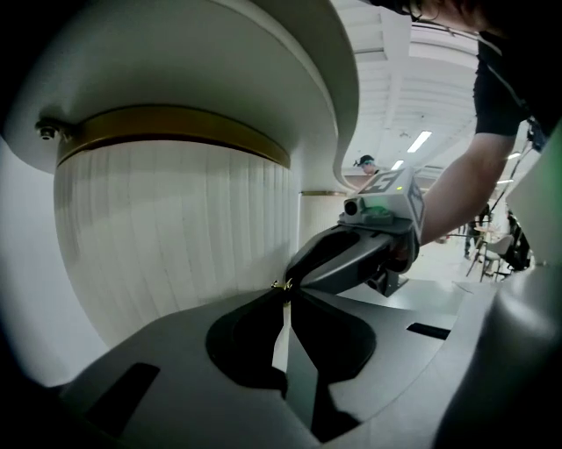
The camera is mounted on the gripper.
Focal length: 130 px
Operator: Let me know whether the spot at pixel (370, 117) is farther from the camera than 100 cm.
Robot: yep
Operator: Find the depth of the spot at pixel (385, 124). No need to be exact.
Robot: 208 cm
Operator: What is the true 3D distance from the spot at pixel (370, 117) to the spot at pixel (385, 124)? No need to be exact.
Robot: 41 cm
